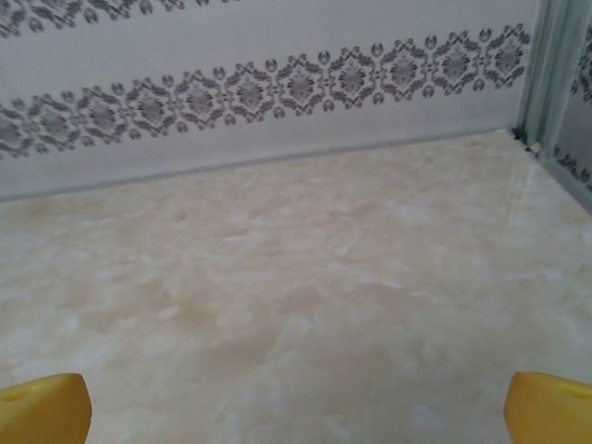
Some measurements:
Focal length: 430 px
Of pixel x=38, y=327 and pixel x=421, y=204, which sits deeper in the scene? Pixel x=421, y=204.
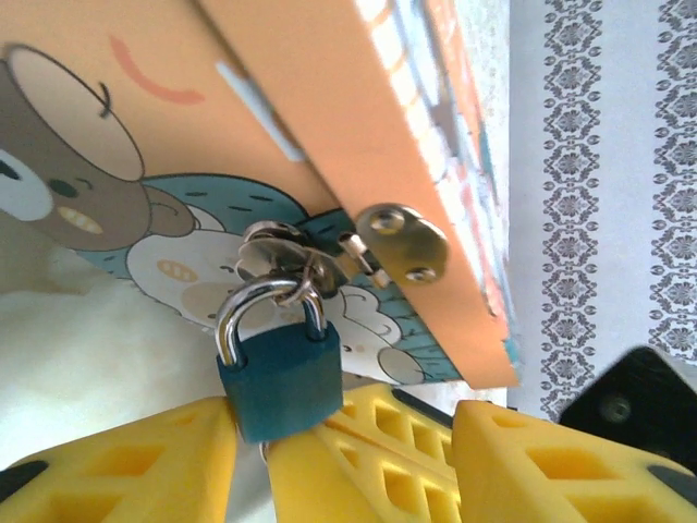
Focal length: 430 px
Of pixel x=696, y=423 and pixel x=320, y=239, which sits deeper in the scene? Pixel x=696, y=423.
